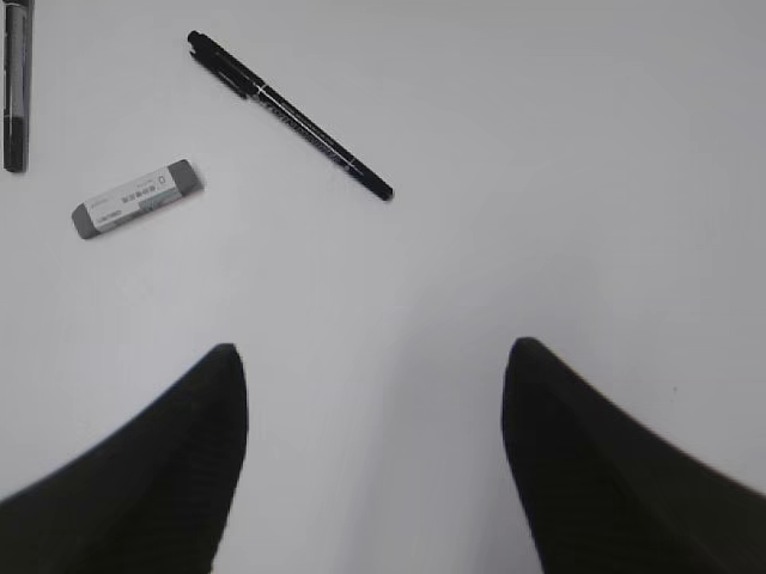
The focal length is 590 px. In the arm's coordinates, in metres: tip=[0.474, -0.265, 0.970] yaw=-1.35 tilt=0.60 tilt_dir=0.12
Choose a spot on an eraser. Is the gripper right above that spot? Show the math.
Eraser: pixel (110, 209)
Going straight down, the gripper lands at: (348, 373)
Gap right in the image ≈ -0.119 m
Gap up in the image ≈ 0.081 m
Image right, in the arm's axes = (cos(yaw), sin(yaw)) = (cos(-1.35), sin(-1.35)) = (0.219, -0.976)
Image up, in the arm's axes = (-sin(yaw), cos(yaw)) = (0.976, 0.219)
Move = gap right · image right + gap up · image up = -0.119 · (0.219, -0.976) + 0.081 · (0.976, 0.219) = (0.053, 0.134) m
Goal = tip + move = (0.474, -0.265) + (0.053, 0.134) = (0.527, -0.131) m
Length of the move = √(0.053² + 0.134²) = 0.144 m
Lined up (within 0.02 m)? 0.144 ≥ 0.02, so no
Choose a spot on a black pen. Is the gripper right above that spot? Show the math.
Black pen: pixel (230, 71)
Going straight down, the gripper lands at: (348, 373)
Gap right in the image ≈ -0.064 m
Gap up in the image ≈ 0.160 m
Image right, in the arm's axes = (cos(yaw), sin(yaw)) = (cos(-1.35), sin(-1.35)) = (0.219, -0.976)
Image up, in the arm's axes = (-sin(yaw), cos(yaw)) = (0.976, 0.219)
Move = gap right · image right + gap up · image up = -0.064 · (0.219, -0.976) + 0.160 · (0.976, 0.219) = (0.142, 0.098) m
Goal = tip + move = (0.474, -0.265) + (0.142, 0.098) = (0.616, -0.167) m
Length of the move = √(0.142² + 0.098²) = 0.173 m
Lined up (within 0.02 m)? 0.173 ≥ 0.02, so no
